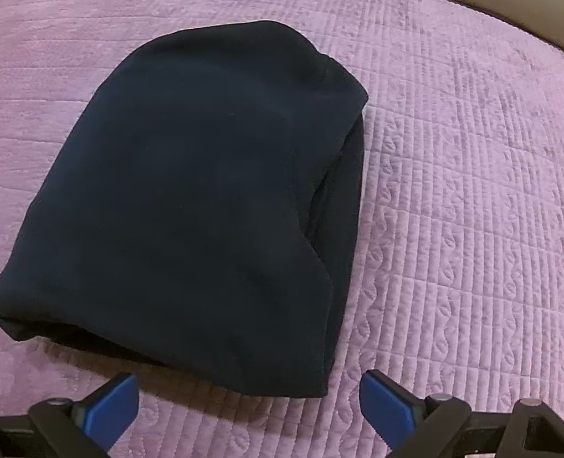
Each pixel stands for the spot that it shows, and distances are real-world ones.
A straight line from pixel (424, 102) to pixel (502, 78) would be 14.0 centimeters long.
A straight line from pixel (556, 21) to pixel (219, 442) would be 77.6 centimeters long.
A straight line from pixel (373, 158) to pixel (451, 203) would be 7.3 centimeters long.
Of pixel (502, 78) and pixel (556, 21), the lower depth value goes to pixel (502, 78).
From the lens, pixel (424, 102) is about 37.7 centimeters away.
